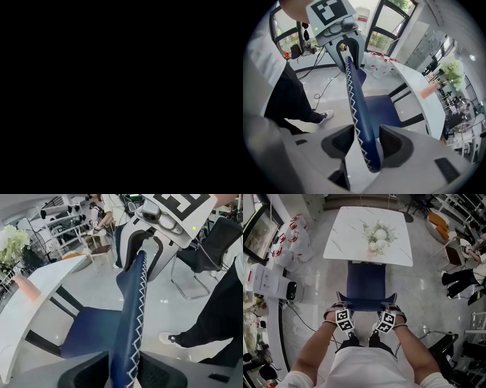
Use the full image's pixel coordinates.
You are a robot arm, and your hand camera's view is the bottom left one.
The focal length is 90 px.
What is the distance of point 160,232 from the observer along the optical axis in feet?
0.437

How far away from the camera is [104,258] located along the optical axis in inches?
91.58

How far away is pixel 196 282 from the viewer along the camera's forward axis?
4.000ft

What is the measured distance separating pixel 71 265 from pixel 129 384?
0.508m

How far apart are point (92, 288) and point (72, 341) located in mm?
1114

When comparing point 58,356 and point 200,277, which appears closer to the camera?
point 58,356

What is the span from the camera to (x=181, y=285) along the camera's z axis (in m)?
1.236

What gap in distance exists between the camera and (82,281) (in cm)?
173.8

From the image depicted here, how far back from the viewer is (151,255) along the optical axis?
2075mm

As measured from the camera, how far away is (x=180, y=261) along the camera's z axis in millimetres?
1697

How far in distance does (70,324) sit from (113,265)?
143.0cm

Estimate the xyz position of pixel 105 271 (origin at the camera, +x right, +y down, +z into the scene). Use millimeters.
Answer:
(-331, -400, 1808)

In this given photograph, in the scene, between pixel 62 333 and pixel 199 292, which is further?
pixel 199 292

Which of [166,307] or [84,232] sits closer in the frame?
[166,307]

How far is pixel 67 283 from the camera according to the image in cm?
181.6

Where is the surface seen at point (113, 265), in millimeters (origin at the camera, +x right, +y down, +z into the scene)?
(-176, -566, 1935)

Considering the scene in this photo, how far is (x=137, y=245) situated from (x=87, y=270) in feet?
6.757
